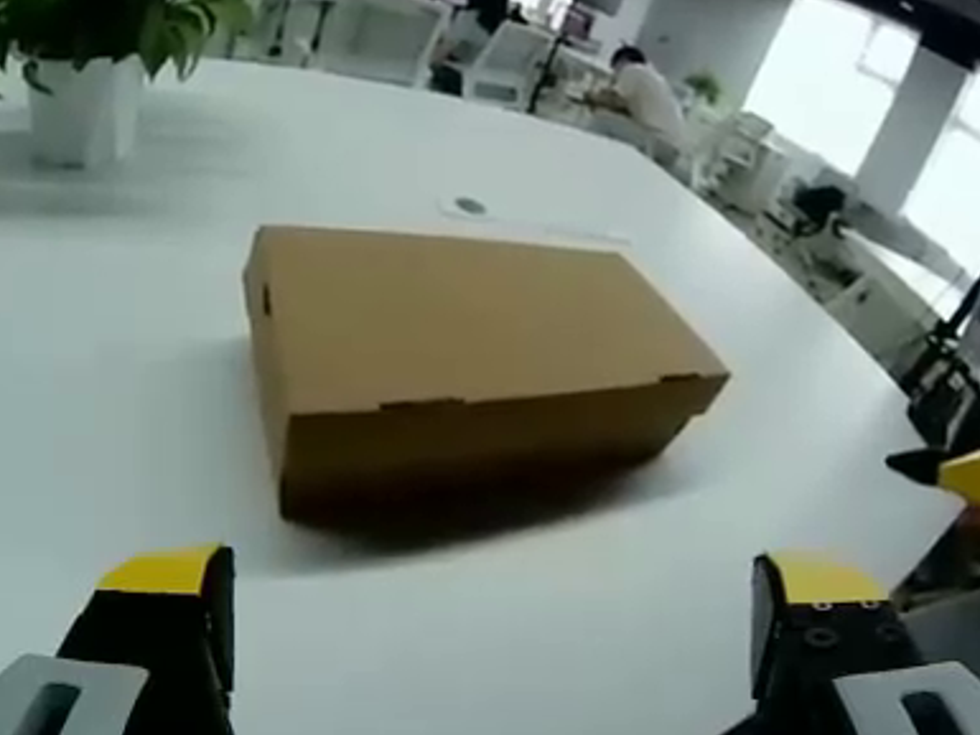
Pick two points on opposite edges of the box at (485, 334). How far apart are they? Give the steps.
Physical size ≈ 16.4 cm
Edge pixels: (474, 240), (504, 482)
Apparent size = √((504 − 474)² + (482 − 240)²) = 244 px
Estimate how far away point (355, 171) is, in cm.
64.2
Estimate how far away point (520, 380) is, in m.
0.28
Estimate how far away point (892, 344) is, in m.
2.04
